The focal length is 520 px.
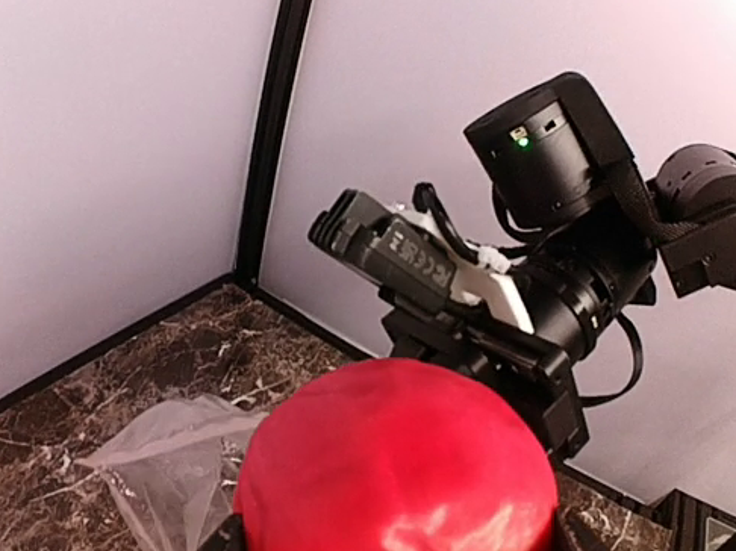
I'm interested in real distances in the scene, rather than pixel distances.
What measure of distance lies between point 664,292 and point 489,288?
1.409 ft

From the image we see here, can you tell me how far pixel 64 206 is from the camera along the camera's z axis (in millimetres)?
480

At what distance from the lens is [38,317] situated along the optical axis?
1.647 ft

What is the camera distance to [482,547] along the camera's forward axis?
0.07m

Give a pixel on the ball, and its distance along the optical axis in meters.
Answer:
(396, 489), 0.078 meters

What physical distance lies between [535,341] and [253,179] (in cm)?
60.7

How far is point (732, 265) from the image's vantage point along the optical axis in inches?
7.91

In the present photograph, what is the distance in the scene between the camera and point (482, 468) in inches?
3.24

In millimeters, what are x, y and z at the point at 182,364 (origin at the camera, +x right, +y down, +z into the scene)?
(-225, 108, 598)

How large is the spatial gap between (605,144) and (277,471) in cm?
20.8

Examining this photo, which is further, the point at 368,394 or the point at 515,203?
the point at 515,203

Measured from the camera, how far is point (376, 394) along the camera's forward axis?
96 millimetres

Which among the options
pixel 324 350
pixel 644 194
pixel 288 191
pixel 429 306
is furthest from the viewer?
pixel 288 191

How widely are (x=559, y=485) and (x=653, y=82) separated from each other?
1.555ft

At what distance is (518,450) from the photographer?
3.52 inches

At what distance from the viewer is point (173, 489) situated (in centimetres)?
45.7

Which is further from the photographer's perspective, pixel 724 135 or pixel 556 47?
pixel 556 47

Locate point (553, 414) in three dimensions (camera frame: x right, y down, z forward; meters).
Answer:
(0.074, 0.056, 0.194)
